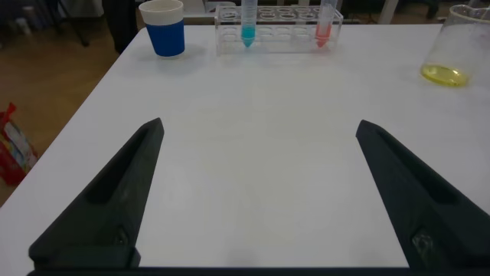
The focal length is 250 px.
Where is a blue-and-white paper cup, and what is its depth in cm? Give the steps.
Location: (164, 34)
Endpoints: (147, 29), (183, 27)
Apparent size = √((183 - 147)² + (29 - 27)²) = 36 px
Actual size ≈ 6.3 cm
Distance = focal length × actual size / apparent size = 250 × 6.3 / 36 = 43.8 cm
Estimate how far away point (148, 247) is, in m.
0.222
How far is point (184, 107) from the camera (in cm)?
36.8
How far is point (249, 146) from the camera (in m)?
0.311
